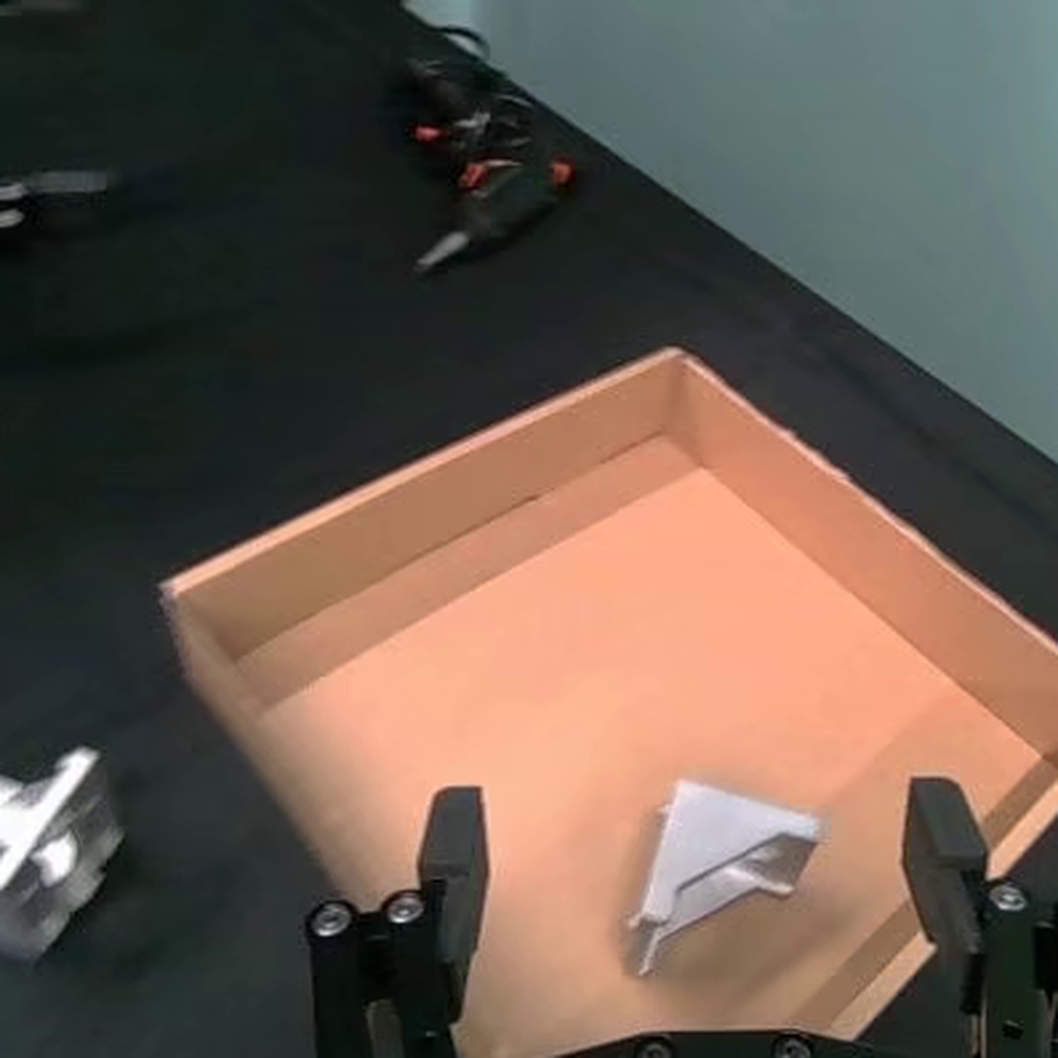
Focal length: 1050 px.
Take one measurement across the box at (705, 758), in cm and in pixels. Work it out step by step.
Real span ~ 20.2 cm
Endpoints: (469, 440), (885, 1000)
Span in pixels = sqrt((885 - 469)**2 + (1000 - 440)**2) = 698 px
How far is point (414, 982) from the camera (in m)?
0.127
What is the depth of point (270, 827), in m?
0.283
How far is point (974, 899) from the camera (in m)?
0.140
